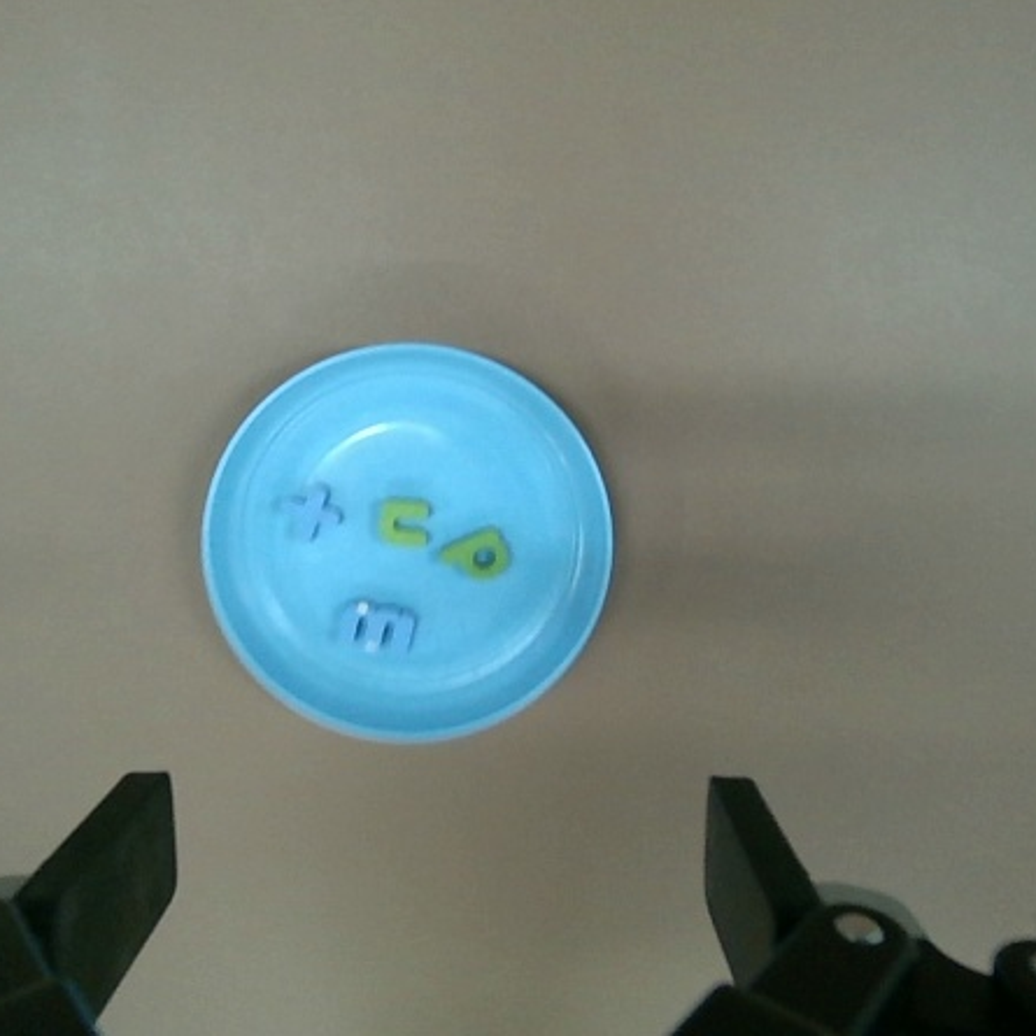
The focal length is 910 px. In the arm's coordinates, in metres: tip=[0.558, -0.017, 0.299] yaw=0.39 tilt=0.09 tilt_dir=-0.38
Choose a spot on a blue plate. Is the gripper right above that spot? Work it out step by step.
Blue plate: pixel (408, 522)
Spot straight below the gripper: (437, 521)
Error right in the picture: about -0.014 m
Error up in the picture: about -0.001 m
Picture right, in the arm's axes = (cos(yaw), sin(yaw)) = (cos(0.39), sin(0.39)) = (0.925, 0.380)
Picture up, in the arm's axes = (-sin(yaw), cos(yaw)) = (-0.380, 0.925)
Move = error right * picture right + error up * picture up = -0.014 * (0.925, 0.380) + (-0.001) * (-0.380, 0.925) = (-0.013, -0.006) m
New position = tip + move = (0.558, -0.017) + (-0.013, -0.006) = (0.545, -0.023) m
Length of the move = sqrt((-0.013)^2 + (-0.006)^2) = 0.014 m
Lined up (within 0.02 m)? 0.014 < 0.02, so yes
